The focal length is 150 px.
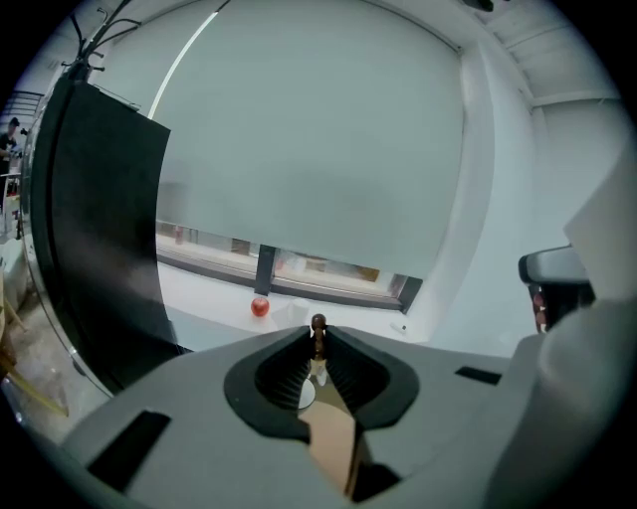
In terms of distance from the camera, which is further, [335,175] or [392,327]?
[392,327]

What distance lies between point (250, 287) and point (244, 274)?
7.9 cm

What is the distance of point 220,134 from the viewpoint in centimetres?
45.6

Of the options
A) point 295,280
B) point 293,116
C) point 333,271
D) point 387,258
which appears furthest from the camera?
point 333,271

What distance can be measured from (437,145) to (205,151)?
1.095m

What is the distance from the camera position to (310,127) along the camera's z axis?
0.492m

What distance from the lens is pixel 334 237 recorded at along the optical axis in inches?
24.94

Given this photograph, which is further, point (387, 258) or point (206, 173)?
point (387, 258)

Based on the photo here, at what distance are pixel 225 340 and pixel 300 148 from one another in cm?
83.6

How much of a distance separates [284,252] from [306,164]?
0.500 m

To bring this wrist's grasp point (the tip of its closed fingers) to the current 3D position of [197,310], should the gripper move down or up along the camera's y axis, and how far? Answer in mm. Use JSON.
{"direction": "down", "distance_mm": 177}

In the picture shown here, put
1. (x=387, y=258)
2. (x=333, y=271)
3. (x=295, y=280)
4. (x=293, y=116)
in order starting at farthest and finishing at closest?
(x=333, y=271) → (x=295, y=280) → (x=387, y=258) → (x=293, y=116)

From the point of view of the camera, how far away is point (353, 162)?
1.804ft

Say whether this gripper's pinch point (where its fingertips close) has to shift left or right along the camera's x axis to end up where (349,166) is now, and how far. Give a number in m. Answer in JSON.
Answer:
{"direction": "right", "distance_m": 0.120}

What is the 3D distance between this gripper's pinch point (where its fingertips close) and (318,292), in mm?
738

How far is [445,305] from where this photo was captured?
63.1 cm

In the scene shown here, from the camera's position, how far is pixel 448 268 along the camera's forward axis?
2.162 feet

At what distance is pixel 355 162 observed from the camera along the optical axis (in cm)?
55.1

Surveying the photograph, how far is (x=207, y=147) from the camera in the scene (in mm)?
464

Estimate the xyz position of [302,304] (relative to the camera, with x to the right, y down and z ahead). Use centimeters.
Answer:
(-6.7, 20.7, 59.6)

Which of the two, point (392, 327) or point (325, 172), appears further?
point (392, 327)

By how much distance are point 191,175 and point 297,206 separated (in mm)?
495

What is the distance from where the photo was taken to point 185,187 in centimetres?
49.9

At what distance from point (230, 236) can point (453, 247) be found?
1104 millimetres

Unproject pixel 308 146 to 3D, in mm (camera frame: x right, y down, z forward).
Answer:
(-41, -427, 516)

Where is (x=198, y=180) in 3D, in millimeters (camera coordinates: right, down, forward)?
(-511, -317, 501)

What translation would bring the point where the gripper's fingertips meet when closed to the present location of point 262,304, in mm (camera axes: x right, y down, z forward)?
(-243, 157, 479)
